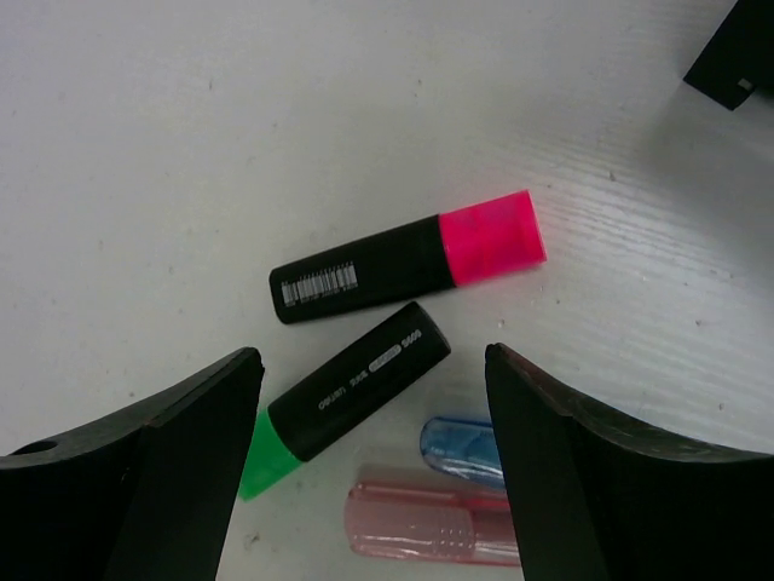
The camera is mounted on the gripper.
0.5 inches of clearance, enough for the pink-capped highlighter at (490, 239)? No
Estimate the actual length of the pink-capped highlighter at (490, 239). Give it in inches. 4.0
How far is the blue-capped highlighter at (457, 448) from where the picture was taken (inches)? 6.7
